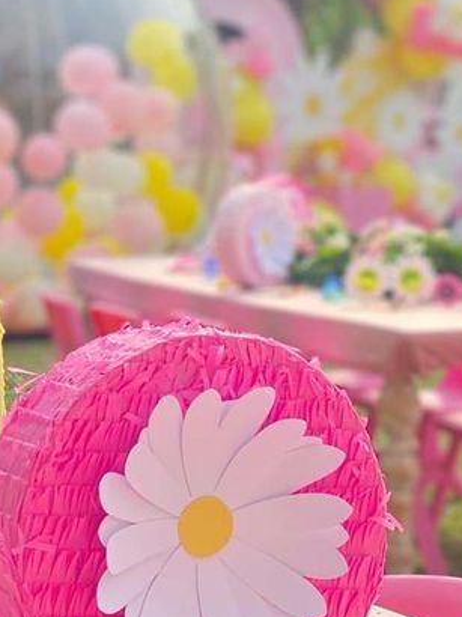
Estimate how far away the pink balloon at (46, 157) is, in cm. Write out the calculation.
Edge pixels: (43, 133), (43, 182)
Physical size ≈ 30.0 cm
Size in the image = 182 - 133 = 49 px
Focal length ≈ 1800 px
Depth = focal length * physical size / size in the image = 1800 * 30.0 / 49 = 1102.0 cm
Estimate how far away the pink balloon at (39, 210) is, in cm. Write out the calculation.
Edge pixels: (39, 187), (39, 239)
Physical size ≈ 31.6 cm
Size in the image = 239 - 187 = 52 px
Depth = focal length * physical size / size in the image = 1800 * 31.6 / 52 = 1093.8 cm
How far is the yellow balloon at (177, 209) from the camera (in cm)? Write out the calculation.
Edge pixels: (177, 186), (177, 238)
Physical size ≈ 33.1 cm
Size in the image = 238 - 186 = 52 px
Depth = focal length * physical size / size in the image = 1800 * 33.1 / 52 = 1145.8 cm
